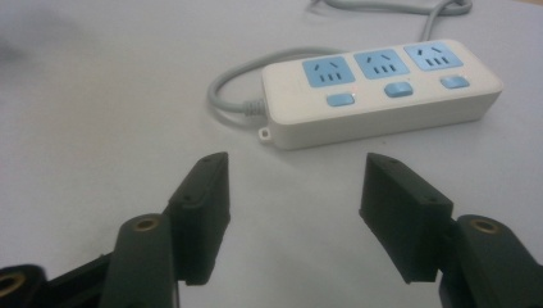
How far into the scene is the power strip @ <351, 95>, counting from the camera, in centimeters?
About 19.5 cm.
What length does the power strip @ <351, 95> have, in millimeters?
About 167 mm, I think.
